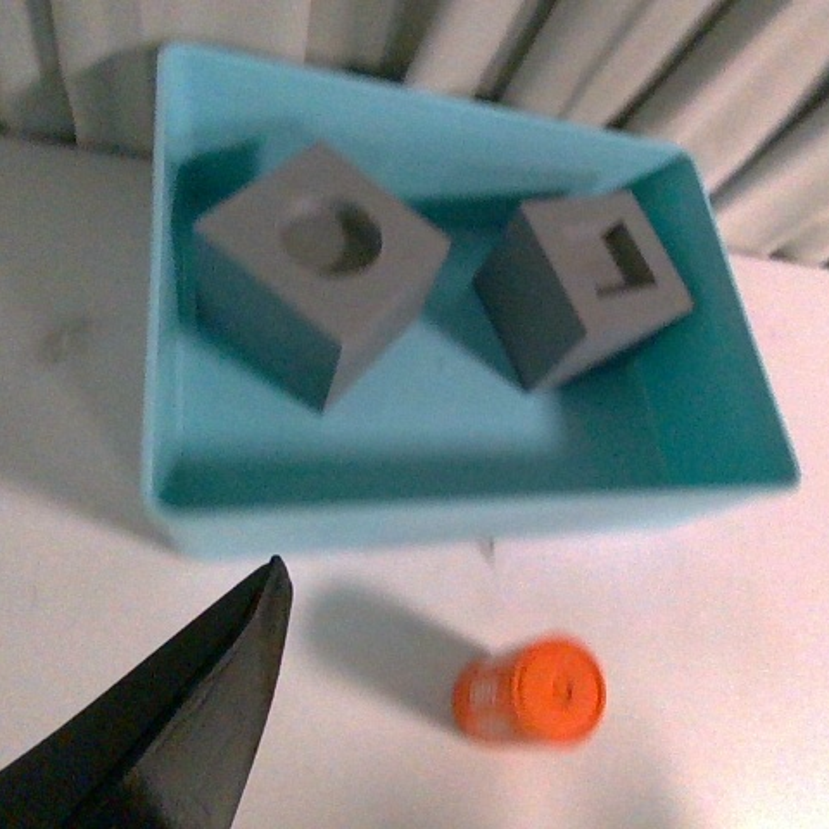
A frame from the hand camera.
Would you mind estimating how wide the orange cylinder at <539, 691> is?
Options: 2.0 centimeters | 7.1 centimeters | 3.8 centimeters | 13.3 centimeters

3.8 centimeters

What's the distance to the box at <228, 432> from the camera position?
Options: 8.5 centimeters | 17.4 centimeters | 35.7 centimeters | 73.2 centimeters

35.7 centimeters

